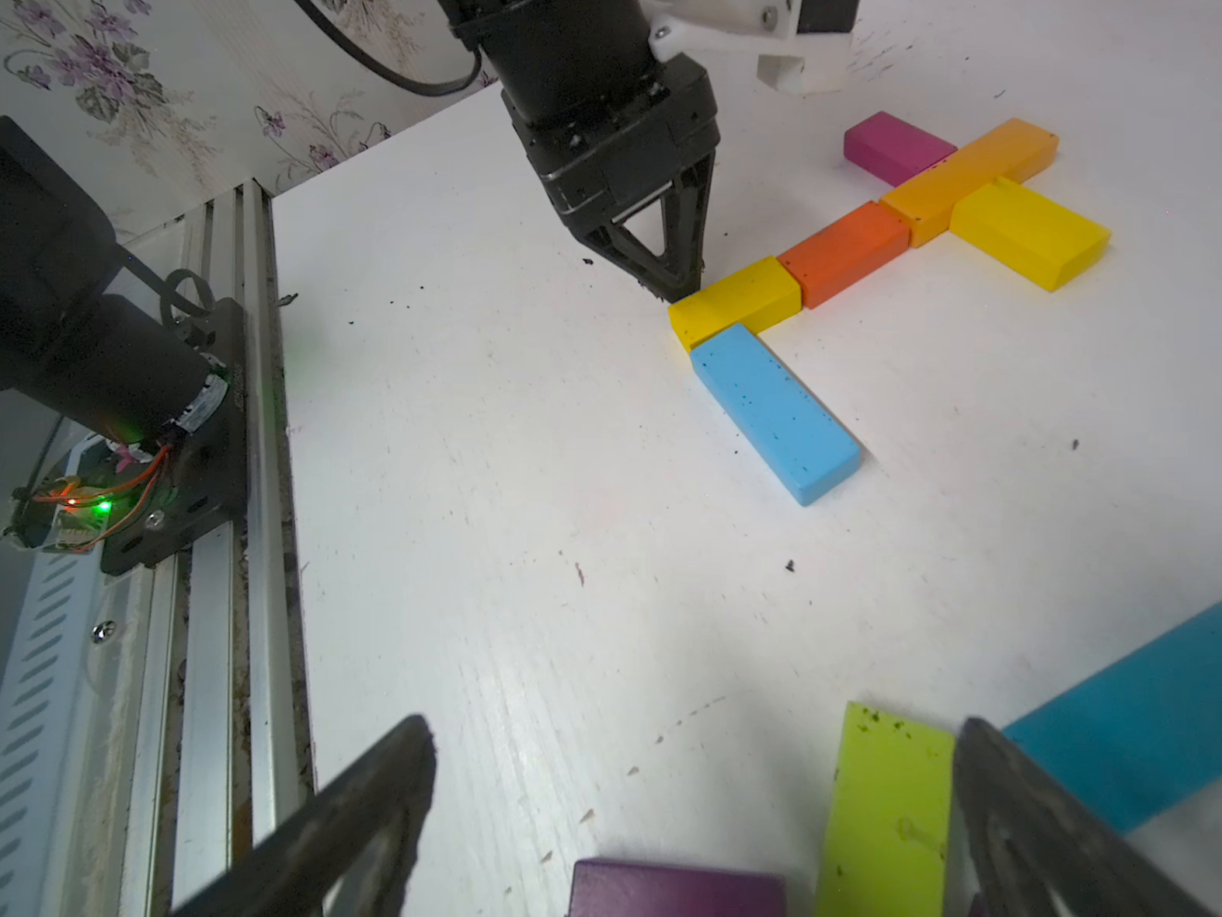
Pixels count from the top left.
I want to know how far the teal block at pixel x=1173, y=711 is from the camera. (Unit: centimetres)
That's 14.1 cm.
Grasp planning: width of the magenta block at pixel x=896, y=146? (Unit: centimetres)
Close to 3.5 cm.
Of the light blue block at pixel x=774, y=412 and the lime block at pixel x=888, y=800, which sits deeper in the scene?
Farther: the light blue block
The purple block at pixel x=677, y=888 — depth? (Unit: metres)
The depth is 0.142 m.
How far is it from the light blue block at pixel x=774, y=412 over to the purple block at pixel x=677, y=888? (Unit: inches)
~6.0 in
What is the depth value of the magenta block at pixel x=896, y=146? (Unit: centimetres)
About 29.4 cm.
